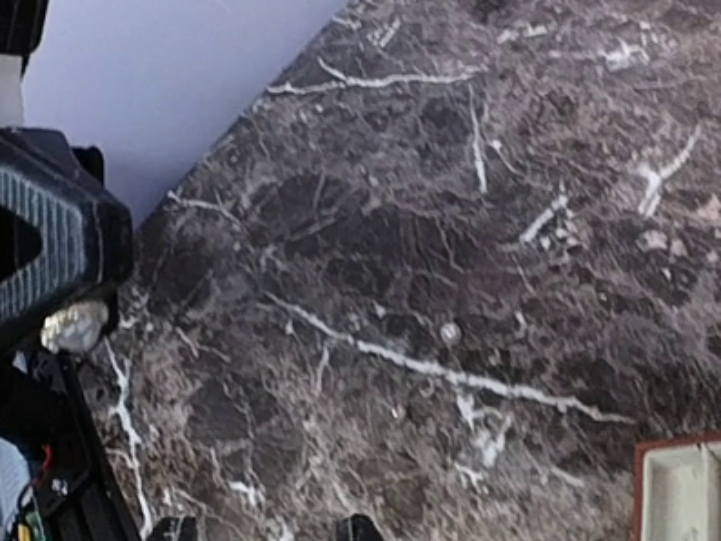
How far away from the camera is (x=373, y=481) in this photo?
31.5 cm

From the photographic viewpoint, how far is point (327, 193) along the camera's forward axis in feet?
1.606

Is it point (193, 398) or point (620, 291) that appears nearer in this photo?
point (620, 291)

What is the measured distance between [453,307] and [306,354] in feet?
0.335

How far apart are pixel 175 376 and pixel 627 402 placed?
0.327 m

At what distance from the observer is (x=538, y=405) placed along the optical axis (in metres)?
0.292

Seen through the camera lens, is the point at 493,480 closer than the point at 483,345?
Yes

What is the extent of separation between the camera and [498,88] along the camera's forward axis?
44.9 centimetres

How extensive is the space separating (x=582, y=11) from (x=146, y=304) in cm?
45.1

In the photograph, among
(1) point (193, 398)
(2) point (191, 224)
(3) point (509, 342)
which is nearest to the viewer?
(3) point (509, 342)

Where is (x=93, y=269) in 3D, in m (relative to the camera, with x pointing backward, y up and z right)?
(-0.114, 0.000, -0.052)

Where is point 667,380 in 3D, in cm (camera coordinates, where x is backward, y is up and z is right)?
(-26.1, -5.1, 14.2)

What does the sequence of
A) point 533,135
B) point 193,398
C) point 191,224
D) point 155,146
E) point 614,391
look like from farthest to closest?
point 155,146, point 191,224, point 193,398, point 533,135, point 614,391

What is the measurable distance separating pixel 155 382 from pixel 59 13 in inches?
15.71

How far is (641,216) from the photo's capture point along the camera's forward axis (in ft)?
1.045

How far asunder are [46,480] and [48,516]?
0.036m

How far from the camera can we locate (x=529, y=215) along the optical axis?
364mm

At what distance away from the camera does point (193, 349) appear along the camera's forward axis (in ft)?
1.527

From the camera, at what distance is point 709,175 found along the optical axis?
1.001 ft

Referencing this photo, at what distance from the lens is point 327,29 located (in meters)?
0.682

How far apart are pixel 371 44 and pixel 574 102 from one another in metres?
0.270

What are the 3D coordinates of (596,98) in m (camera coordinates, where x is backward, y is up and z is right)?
(-0.386, 0.110, 0.160)

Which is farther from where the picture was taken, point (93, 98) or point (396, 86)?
point (93, 98)
